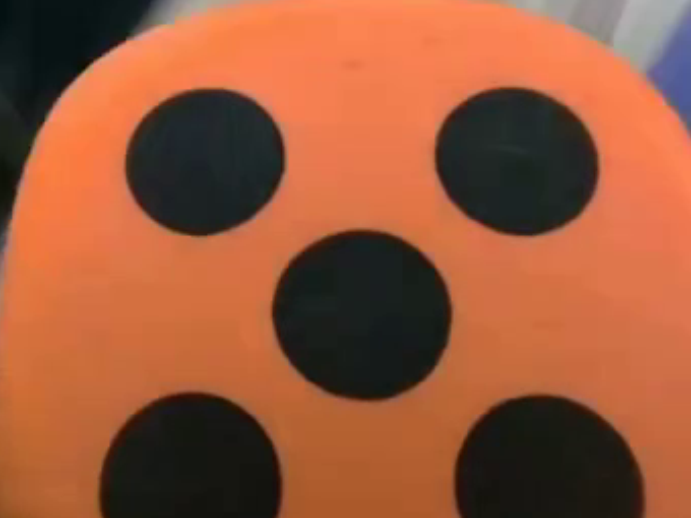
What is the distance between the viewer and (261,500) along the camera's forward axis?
70 millimetres

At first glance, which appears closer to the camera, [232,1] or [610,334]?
[610,334]

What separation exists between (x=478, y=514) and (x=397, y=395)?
0.015 meters

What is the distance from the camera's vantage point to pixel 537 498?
2.86 inches

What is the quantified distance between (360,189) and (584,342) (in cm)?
3.0

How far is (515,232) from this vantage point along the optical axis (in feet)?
0.258

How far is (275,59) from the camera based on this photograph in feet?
0.259

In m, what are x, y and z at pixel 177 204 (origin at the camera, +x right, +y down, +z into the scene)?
(-0.020, -0.006, 0.075)

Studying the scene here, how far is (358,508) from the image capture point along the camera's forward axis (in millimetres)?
71

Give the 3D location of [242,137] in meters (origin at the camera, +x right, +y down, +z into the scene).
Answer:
(-0.012, -0.014, 0.077)

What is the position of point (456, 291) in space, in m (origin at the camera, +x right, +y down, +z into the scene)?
(0.012, 0.004, 0.076)

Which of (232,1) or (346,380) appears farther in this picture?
(232,1)

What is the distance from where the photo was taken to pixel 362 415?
73 mm

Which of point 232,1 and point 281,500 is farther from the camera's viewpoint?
point 232,1

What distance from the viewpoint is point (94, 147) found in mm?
76

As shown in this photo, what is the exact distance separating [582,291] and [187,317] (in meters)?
0.045

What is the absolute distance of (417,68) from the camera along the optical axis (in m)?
0.080

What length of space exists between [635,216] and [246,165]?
45mm

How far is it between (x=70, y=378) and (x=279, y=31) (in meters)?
0.048

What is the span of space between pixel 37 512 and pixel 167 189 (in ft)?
0.125

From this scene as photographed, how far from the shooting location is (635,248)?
79 millimetres
